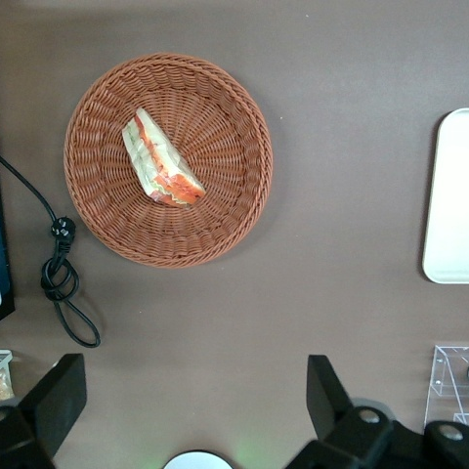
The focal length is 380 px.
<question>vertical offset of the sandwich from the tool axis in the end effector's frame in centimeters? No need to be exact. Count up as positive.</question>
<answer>10</answer>
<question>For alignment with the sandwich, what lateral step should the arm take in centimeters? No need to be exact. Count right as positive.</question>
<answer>-7</answer>
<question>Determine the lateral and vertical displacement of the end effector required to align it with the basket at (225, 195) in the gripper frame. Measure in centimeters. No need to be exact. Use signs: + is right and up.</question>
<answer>(1, 5)</answer>
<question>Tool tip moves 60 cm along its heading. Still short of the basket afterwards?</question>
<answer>No.</answer>
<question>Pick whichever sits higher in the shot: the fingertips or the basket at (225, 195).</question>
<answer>The basket at (225, 195).</answer>
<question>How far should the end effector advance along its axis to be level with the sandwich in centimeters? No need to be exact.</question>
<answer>32</answer>
